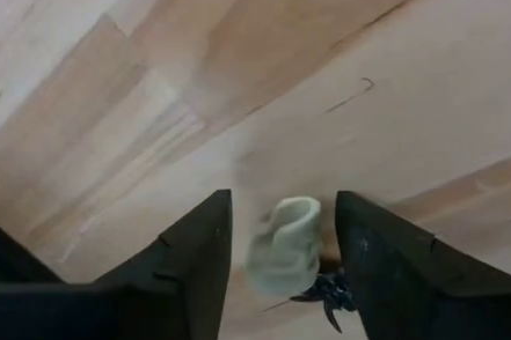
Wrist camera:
Compared with the jaws, the small black spider at (331,290) is off to the right.
Centering the claw on the pale beige skull at (285,244) means moving it 0.00 meters left and 0.01 meters down.
